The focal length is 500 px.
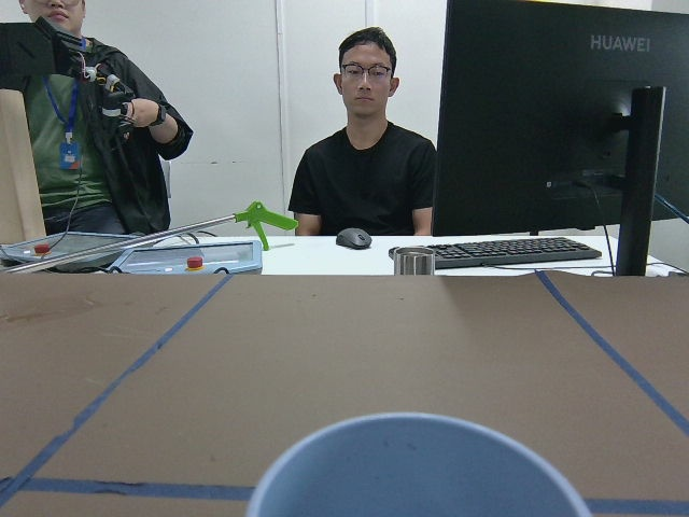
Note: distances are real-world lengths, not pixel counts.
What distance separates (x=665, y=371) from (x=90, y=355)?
1.561 ft

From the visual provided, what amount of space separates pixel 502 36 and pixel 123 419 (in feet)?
2.01

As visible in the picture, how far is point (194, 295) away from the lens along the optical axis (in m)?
0.58

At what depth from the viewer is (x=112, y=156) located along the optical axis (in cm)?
160.4

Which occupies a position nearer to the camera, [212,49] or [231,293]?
[231,293]

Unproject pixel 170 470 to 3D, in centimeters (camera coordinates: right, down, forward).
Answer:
(-10.1, 12.3, 28.6)

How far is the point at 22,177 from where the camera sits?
1.30 m

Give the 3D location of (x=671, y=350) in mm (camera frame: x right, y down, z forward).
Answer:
(279, 81, 426)

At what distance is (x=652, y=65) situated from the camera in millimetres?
721

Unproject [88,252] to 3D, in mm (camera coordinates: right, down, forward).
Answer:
(-518, -8, 1004)

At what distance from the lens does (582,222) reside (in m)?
0.77

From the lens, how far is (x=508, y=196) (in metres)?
0.72

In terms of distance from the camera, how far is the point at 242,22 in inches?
92.16

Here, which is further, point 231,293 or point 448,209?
point 448,209

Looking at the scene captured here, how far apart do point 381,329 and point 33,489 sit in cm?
29.9

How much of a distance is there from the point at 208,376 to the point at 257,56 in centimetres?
226.2

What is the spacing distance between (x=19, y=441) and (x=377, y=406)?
9.13 inches

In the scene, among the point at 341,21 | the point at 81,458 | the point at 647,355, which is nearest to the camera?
the point at 81,458

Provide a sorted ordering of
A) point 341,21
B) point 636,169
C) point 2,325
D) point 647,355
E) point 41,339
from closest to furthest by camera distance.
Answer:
point 647,355 < point 41,339 < point 2,325 < point 636,169 < point 341,21

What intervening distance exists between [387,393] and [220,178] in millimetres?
2301

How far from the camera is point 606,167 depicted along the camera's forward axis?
0.75m

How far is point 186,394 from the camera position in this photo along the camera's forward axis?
36.7 centimetres
